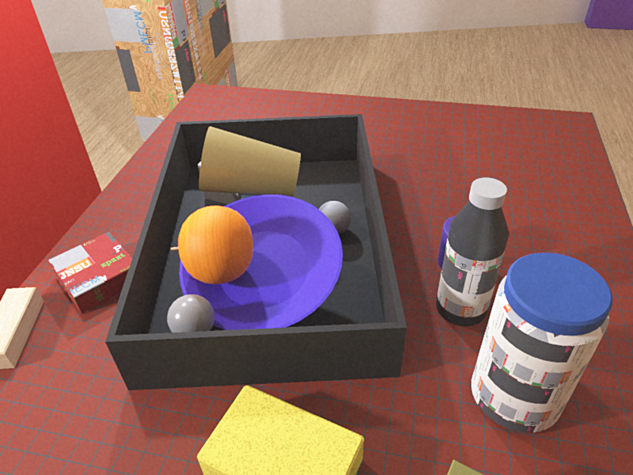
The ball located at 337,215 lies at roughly 24.7 inches from the camera.
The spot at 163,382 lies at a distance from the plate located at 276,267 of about 6.3 inches.
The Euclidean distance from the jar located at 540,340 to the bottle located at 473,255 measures 4.8 inches.
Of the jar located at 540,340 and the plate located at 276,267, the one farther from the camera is the plate.
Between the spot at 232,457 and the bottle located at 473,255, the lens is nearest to the spot at 232,457.
